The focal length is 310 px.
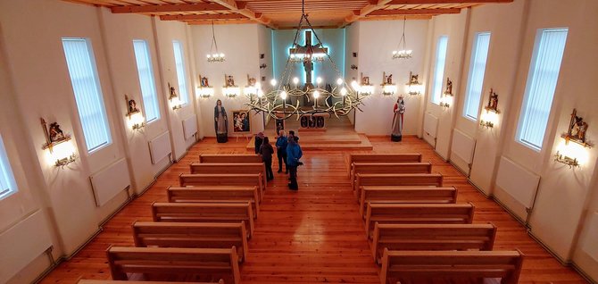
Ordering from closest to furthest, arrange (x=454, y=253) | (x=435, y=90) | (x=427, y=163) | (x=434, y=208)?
(x=454, y=253) → (x=434, y=208) → (x=427, y=163) → (x=435, y=90)

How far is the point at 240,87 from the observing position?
12.5 m

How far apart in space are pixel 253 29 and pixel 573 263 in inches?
439

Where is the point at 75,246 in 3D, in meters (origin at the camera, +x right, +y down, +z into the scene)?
(-4.20, 1.95, 5.89)

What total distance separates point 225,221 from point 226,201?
648mm

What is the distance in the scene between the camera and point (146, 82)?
29.2 feet

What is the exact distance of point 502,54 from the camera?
7109 mm

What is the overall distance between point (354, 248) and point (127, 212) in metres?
5.30

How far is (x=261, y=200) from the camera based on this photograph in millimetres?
7500

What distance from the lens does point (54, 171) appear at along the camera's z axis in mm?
5461

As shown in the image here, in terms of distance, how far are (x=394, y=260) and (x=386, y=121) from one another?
9017 mm

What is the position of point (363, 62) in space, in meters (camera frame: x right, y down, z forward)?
(2.49, -3.03, 12.05)

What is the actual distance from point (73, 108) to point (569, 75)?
8.99 m

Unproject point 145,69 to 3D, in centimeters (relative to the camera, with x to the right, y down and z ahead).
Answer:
(-433, -205, 883)

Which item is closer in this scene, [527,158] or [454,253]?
[454,253]

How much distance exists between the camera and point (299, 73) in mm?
18000

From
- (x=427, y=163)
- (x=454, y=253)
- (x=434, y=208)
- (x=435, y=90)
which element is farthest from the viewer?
(x=435, y=90)

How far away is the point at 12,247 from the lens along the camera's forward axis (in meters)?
4.59

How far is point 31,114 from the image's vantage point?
506cm

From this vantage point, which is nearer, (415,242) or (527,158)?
(415,242)

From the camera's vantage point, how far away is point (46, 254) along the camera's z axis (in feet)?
17.6

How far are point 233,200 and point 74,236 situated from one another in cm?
296

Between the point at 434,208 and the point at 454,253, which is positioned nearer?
the point at 454,253
